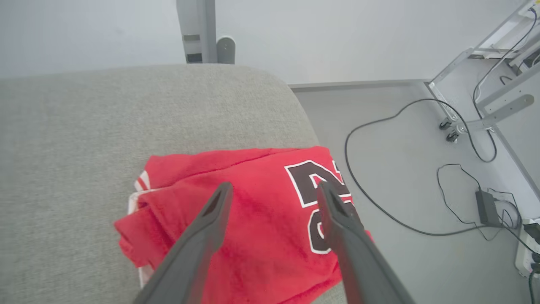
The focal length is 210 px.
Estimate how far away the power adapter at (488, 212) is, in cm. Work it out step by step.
Actual size ≈ 12.1 cm
Edges: (483, 191), (492, 227)
Size in pixels = √((492 - 483)² + (227 - 191)²) = 37 px
Distance = focal length × actual size / size in pixels = 210 × 12.1 / 37 = 68.7 cm
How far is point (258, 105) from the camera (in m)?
0.29
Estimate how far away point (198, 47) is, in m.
0.47
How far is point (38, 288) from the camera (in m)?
0.16
